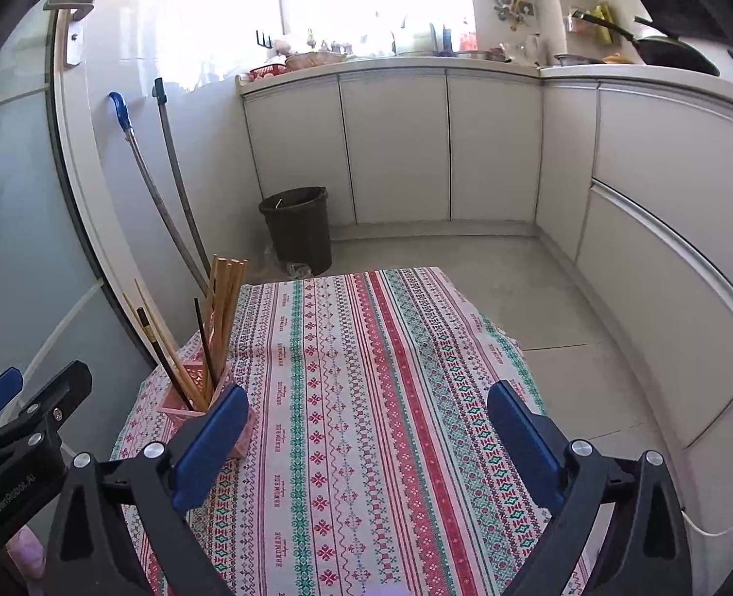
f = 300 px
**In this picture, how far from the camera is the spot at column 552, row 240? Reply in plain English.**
By my estimate, the spot at column 552, row 240 is 41.6 inches from the camera.

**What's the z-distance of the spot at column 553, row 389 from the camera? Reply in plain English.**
The estimated depth of the spot at column 553, row 389 from the camera is 24.2 inches.

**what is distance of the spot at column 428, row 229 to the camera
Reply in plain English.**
The spot at column 428, row 229 appears at a camera distance of 50.3 inches.

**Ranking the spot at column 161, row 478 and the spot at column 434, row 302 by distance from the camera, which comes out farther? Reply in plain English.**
Of the spot at column 161, row 478 and the spot at column 434, row 302, the camera is farther from the spot at column 434, row 302.

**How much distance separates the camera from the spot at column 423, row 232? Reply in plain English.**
The spot at column 423, row 232 has a depth from the camera of 50.8 inches.

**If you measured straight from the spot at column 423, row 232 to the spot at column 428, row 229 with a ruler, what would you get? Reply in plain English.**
The actual distance between the spot at column 423, row 232 and the spot at column 428, row 229 is close to 1.1 inches.

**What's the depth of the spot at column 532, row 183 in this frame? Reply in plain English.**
Along the camera's viewing axis, the spot at column 532, row 183 is 42.4 inches out.

